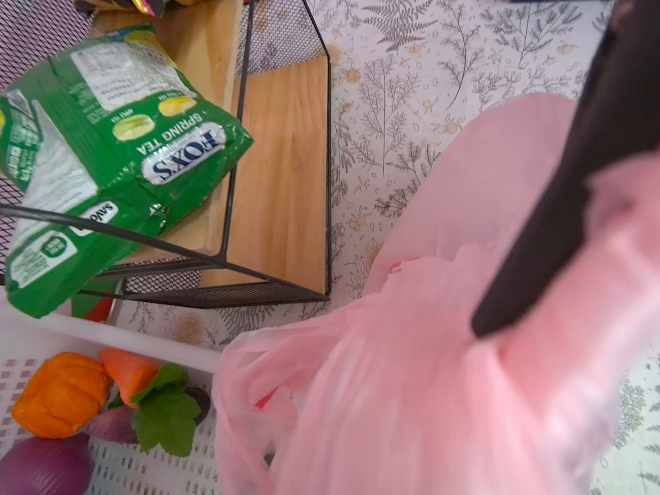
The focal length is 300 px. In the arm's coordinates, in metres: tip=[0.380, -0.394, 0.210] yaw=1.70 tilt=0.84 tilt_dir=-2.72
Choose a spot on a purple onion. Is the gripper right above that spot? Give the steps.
Purple onion: pixel (40, 464)
Going straight down, the gripper lands at: (428, 369)
Gap right in the image ≈ -0.353 m
Gap up in the image ≈ -0.077 m
Image right, in the arm's axes = (cos(yaw), sin(yaw)) = (cos(1.70), sin(1.70)) = (-0.129, 0.992)
Image up, in the arm's axes = (-sin(yaw), cos(yaw)) = (-0.992, -0.129)
Move = gap right × image right + gap up × image up = -0.353 × (-0.129, 0.992) + (-0.077) × (-0.992, -0.129) = (0.122, -0.340) m
Goal = tip + move = (0.380, -0.394) + (0.122, -0.340) = (0.502, -0.734) m
Distance to move = √(0.122² + (-0.340)²) = 0.361 m
Lined up (within 0.02 m)? 0.361 ≥ 0.02, so no
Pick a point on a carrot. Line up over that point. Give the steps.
Carrot: pixel (128, 368)
Going straight down, the gripper lands at: (428, 369)
Gap right in the image ≈ -0.267 m
Gap up in the image ≈ 0.001 m
Image right, in the arm's axes = (cos(yaw), sin(yaw)) = (cos(1.70), sin(1.70)) = (-0.129, 0.992)
Image up, in the arm's axes = (-sin(yaw), cos(yaw)) = (-0.992, -0.129)
Move = gap right × image right + gap up × image up = -0.267 × (-0.129, 0.992) + 0.001 × (-0.992, -0.129) = (0.033, -0.265) m
Goal = tip + move = (0.380, -0.394) + (0.033, -0.265) = (0.413, -0.659) m
Distance to move = √(0.033² + (-0.265)²) = 0.267 m
Already lined up (within 0.02 m)? 0.267 ≥ 0.02, so no
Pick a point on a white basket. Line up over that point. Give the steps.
White basket: pixel (87, 333)
Going straight down, the gripper lands at: (428, 369)
Gap right in the image ≈ -0.265 m
Gap up in the image ≈ 0.029 m
Image right, in the arm's axes = (cos(yaw), sin(yaw)) = (cos(1.70), sin(1.70)) = (-0.129, 0.992)
Image up, in the arm's axes = (-sin(yaw), cos(yaw)) = (-0.992, -0.129)
Move = gap right × image right + gap up × image up = -0.265 × (-0.129, 0.992) + 0.029 × (-0.992, -0.129) = (0.005, -0.267) m
Goal = tip + move = (0.380, -0.394) + (0.005, -0.267) = (0.385, -0.661) m
Distance to move = √(0.005² + (-0.267)²) = 0.267 m
Already lined up (within 0.02 m)? 0.267 ≥ 0.02, so no
